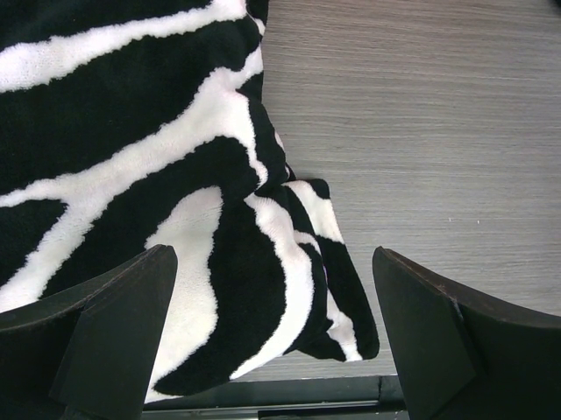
What's the distance between the spot at <260, 255> and the spot at <83, 270>? [millimeters] Roughly is fine.
=> Roughly 102 mm in a straight line.
260 mm: is the spot at <109, 274> farther than that from the camera?
=> Nope
Find the distance between the spot at <57, 73> and the spot at <121, 210>. [millimeters] Roughly is fine.
=> Roughly 70 mm.
